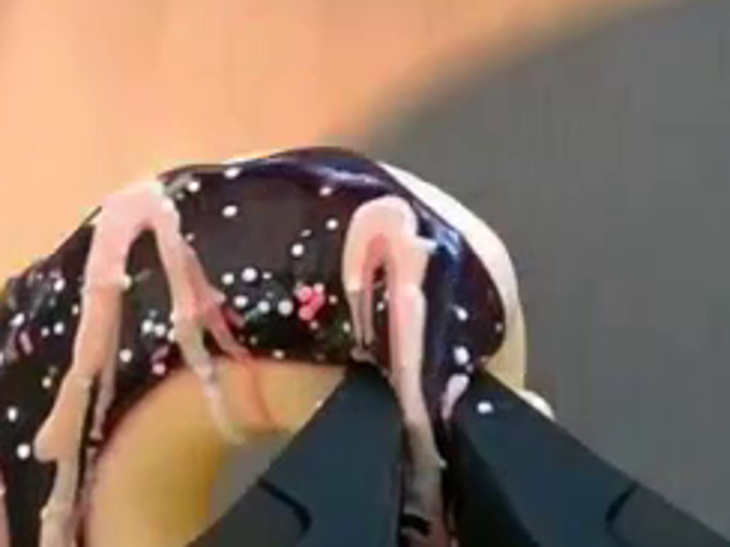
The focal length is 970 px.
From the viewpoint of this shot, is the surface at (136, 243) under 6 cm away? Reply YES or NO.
NO.
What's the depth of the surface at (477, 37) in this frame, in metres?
The surface at (477, 37) sits 0.216 m from the camera.
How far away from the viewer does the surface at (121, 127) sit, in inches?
From where the picture was taken, the surface at (121, 127) is about 9.4 in away.
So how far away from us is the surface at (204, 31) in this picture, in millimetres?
Looking through the camera, the surface at (204, 31) is about 238 mm away.
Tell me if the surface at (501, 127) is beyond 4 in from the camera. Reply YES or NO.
YES.
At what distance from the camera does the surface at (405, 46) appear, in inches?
The distance from the camera to the surface at (405, 46) is 8.7 in.
